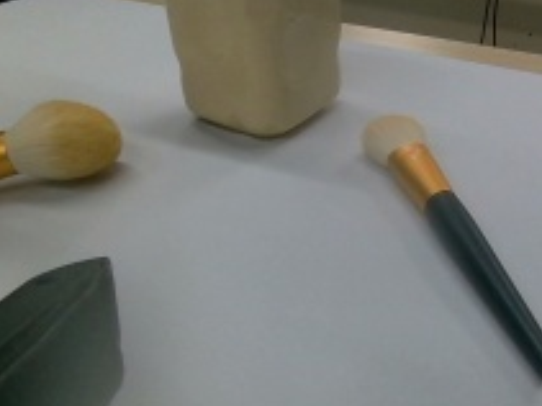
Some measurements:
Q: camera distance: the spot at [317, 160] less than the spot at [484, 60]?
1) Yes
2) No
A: 1
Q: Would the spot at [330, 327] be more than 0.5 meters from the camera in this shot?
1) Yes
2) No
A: 2
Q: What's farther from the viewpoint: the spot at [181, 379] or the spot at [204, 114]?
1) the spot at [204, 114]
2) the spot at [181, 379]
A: 1
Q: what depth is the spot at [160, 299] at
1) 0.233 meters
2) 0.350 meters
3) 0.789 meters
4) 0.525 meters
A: 1
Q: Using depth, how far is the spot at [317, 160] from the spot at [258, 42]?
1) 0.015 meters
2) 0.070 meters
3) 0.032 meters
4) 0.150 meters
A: 2
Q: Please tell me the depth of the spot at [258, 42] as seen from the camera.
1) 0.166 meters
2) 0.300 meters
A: 2
